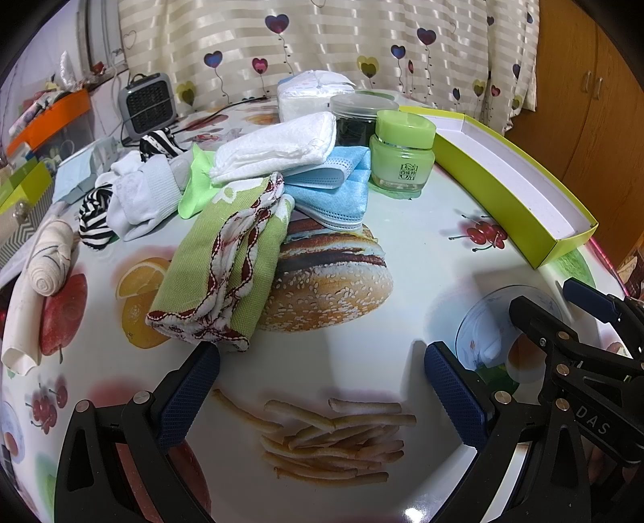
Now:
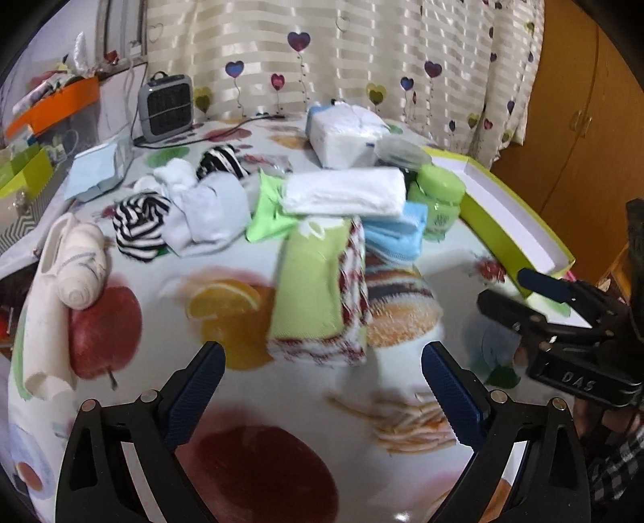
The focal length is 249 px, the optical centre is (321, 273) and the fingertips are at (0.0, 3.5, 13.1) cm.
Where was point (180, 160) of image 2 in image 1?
[135, 152]
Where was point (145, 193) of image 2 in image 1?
[100, 187]
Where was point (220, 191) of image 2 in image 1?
[147, 172]
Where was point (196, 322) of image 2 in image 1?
[121, 301]
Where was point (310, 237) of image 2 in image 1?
[218, 203]
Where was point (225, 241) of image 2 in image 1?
[154, 219]
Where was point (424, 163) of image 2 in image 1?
[384, 109]
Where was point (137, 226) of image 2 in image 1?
[92, 217]
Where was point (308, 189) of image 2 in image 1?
[231, 154]
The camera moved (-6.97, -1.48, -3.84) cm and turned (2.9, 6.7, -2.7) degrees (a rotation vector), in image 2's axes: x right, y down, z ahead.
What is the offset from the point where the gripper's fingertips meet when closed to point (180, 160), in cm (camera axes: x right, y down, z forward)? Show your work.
Same point in image 1: (135, 152)
Lens distortion: too large to triangulate
Estimated depth ≈ 20.5 cm
Right of the camera ≈ -14.3 cm
Down from the camera ≈ -11.5 cm
Offset = (right, down, depth) − fingertips = (-14.3, -11.5, 20.5) − (0.0, 3.5, 13.1) = (-14.3, -15.0, 7.4) cm
Would the fingertips close on that exact spot? no
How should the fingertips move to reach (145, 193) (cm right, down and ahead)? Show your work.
Same point in image 1: (100, 187)
Lens distortion: too large to triangulate
Estimated depth ≈ 17.7 cm
Right of the camera ≈ -16.1 cm
Down from the camera ≈ -7.3 cm
Offset = (right, down, depth) − fingertips = (-16.1, -7.3, 17.7) − (0.0, 3.5, 13.1) = (-16.1, -10.8, 4.6) cm
Would the fingertips close on that exact spot? no
